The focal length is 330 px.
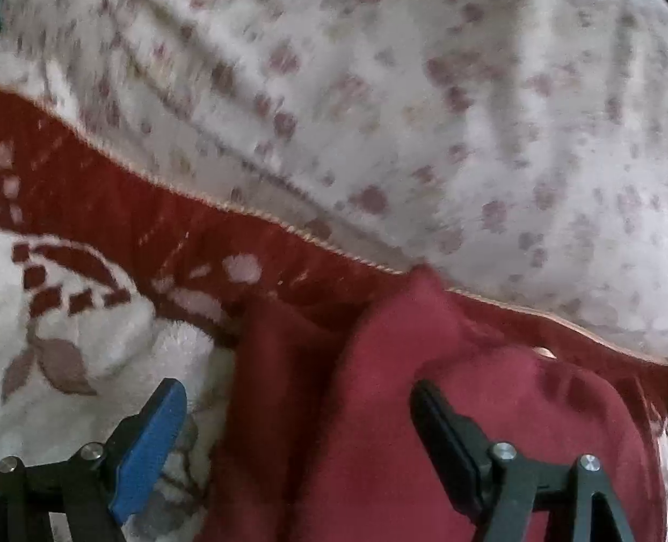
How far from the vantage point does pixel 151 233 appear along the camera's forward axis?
0.789ft

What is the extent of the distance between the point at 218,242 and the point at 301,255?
0.069 metres

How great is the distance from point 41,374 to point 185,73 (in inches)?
10.50

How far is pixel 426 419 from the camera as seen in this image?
0.308 feet

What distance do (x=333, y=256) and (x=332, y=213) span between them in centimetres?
3.8

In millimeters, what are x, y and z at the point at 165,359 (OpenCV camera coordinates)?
(-89, 46, 154)

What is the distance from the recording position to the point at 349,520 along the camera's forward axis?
10.5 cm

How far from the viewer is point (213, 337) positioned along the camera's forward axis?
0.178 meters

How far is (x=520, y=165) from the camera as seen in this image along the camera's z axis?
0.851ft

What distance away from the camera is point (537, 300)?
309 millimetres

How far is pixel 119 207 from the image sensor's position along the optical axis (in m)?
0.238

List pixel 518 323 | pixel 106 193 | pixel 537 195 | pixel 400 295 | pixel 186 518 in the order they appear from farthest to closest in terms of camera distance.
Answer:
pixel 518 323
pixel 537 195
pixel 106 193
pixel 400 295
pixel 186 518

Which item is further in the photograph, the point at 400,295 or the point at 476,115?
the point at 476,115

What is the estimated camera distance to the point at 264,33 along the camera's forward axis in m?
0.237

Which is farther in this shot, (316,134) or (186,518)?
(316,134)

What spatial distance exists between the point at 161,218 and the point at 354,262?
0.172 meters

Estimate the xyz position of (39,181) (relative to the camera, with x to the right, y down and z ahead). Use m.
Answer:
(-0.247, -0.084, 0.190)

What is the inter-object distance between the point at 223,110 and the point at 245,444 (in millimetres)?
254

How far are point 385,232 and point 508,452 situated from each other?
0.771 ft

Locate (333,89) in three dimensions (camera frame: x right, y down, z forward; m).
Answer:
(0.003, -0.153, 0.249)

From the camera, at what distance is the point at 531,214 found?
0.273m

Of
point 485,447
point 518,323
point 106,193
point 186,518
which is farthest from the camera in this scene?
point 518,323
